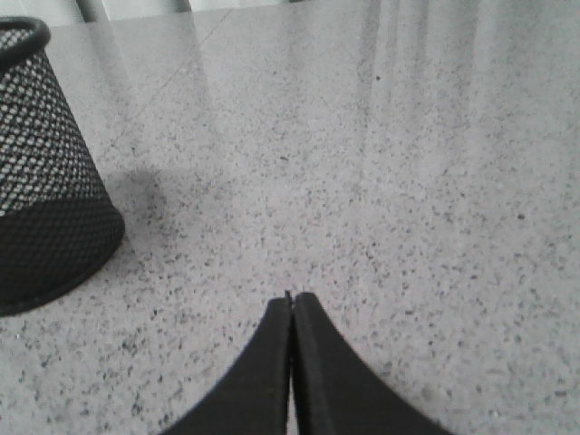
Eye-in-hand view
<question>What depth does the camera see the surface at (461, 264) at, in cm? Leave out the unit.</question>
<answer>17.8</answer>
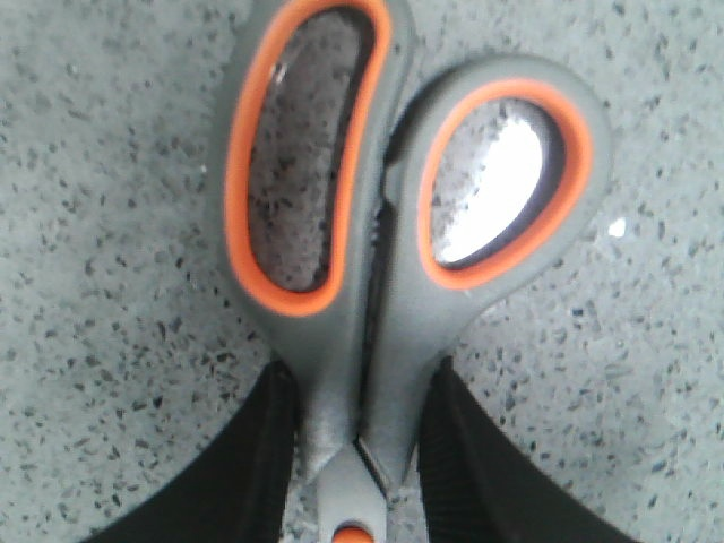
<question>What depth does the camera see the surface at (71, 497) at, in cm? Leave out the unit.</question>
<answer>12.9</answer>
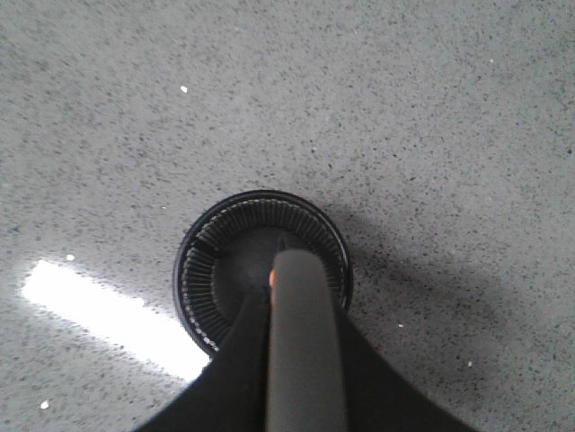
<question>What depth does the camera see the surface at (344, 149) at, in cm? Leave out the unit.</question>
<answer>33.4</answer>
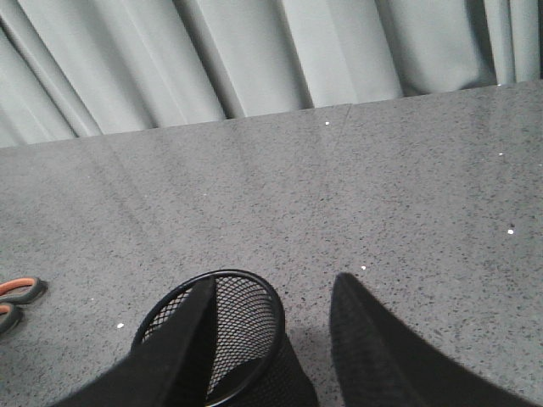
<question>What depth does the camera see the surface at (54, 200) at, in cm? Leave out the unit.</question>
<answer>63.5</answer>
